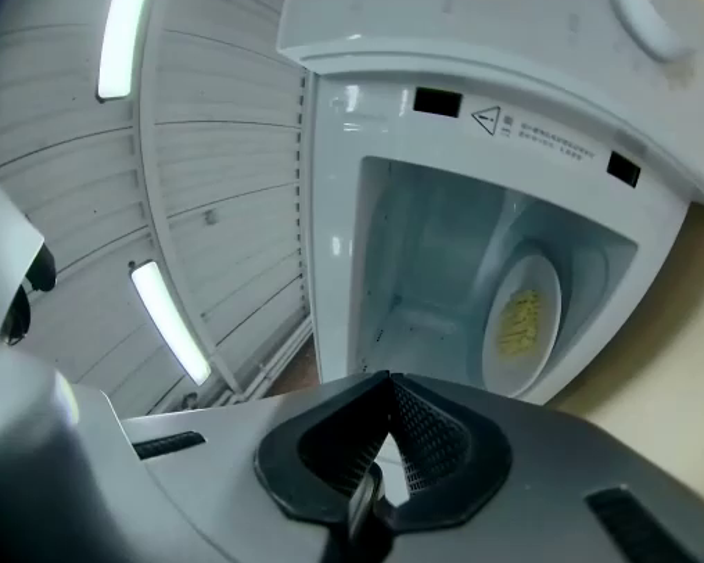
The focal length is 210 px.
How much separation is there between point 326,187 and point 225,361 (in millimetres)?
2886

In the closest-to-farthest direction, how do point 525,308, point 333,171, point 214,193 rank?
point 333,171 → point 525,308 → point 214,193

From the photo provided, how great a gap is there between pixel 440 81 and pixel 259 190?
2.619 m

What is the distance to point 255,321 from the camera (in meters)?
2.739

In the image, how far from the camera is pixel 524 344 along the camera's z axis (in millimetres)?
152

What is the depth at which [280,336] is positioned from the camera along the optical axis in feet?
10.938

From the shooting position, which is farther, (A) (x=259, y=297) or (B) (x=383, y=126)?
(A) (x=259, y=297)

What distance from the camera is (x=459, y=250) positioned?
0.364 meters

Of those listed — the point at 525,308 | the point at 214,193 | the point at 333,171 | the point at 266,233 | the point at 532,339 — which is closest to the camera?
the point at 333,171

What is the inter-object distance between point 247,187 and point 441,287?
2368 millimetres

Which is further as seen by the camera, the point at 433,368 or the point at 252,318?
the point at 252,318

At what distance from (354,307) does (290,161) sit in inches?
115.49

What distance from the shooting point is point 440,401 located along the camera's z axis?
0.074m

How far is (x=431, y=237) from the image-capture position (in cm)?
37.5

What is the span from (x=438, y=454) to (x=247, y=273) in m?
2.720

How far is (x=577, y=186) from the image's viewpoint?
60 millimetres

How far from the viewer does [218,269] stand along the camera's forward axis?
6.760 feet

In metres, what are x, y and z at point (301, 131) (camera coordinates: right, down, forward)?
(-0.743, -1.983, 2.427)

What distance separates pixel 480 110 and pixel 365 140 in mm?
59

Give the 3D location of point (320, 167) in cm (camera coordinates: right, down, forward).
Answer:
(-2.0, -6.7, 11.5)

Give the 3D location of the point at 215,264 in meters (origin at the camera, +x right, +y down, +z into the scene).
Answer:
(-1.403, -0.159, 2.015)

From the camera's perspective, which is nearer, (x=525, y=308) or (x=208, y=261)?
(x=525, y=308)

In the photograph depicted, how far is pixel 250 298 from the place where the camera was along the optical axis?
102.16 inches
